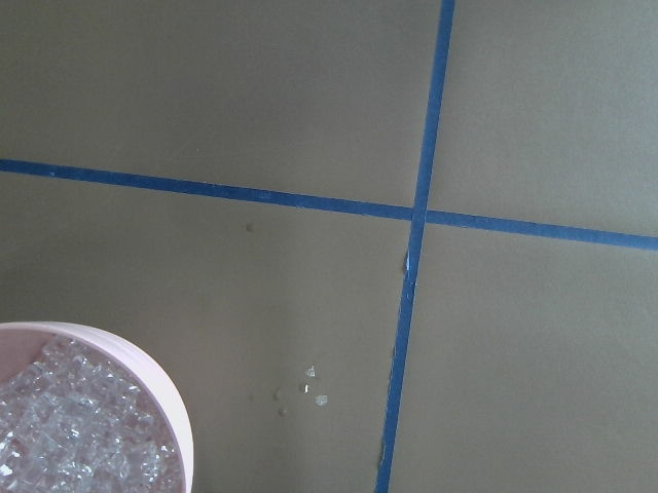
the surface at <167, 467> camera depth:
33.4 centimeters
the surface at <360, 82> camera range:
36.5 centimeters
the surface at <358, 419> depth estimate:
38.1 centimeters
